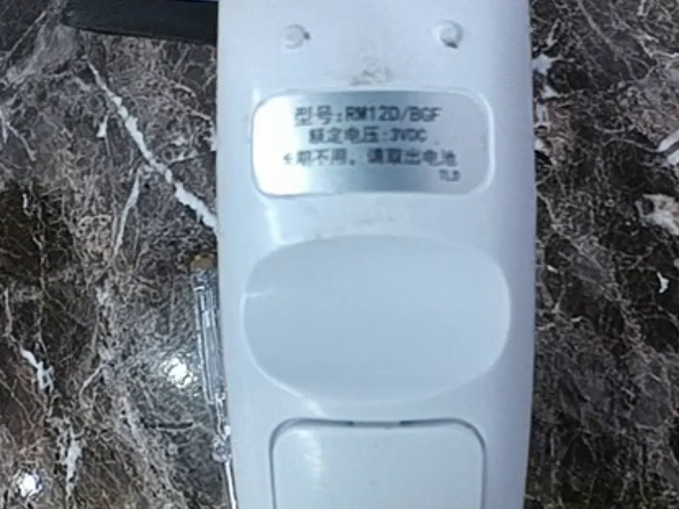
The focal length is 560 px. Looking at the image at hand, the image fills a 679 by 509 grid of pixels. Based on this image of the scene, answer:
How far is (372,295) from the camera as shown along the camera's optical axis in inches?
2.61

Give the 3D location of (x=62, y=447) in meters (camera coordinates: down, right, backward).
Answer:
(0.084, -0.127, -0.223)

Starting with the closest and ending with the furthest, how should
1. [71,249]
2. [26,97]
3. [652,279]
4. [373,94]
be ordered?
[373,94] < [652,279] < [71,249] < [26,97]

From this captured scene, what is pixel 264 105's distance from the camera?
6.6 centimetres

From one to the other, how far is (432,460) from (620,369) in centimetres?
11.2

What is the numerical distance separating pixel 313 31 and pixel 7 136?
0.960 ft

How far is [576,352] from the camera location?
0.157m

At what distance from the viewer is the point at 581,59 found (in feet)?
0.574

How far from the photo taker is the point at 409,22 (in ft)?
0.210

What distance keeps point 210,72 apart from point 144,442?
0.513ft

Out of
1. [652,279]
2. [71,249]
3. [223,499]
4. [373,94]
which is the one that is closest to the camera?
[373,94]

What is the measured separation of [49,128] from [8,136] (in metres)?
0.040

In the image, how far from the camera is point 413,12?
0.064 meters

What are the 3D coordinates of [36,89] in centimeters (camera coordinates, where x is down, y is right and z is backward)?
(-9.7, -17.3, -28.2)

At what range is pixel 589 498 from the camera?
14.6 cm

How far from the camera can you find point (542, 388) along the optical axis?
15.9 centimetres

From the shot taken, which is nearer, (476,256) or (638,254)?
(476,256)

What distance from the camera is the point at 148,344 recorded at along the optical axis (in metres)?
0.215

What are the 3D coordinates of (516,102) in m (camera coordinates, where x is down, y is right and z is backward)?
(-0.020, 0.022, -0.067)

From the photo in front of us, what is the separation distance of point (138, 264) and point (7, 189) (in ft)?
0.390

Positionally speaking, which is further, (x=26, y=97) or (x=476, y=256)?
(x=26, y=97)

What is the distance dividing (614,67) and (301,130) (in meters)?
0.152

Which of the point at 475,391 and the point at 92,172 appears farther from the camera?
the point at 92,172
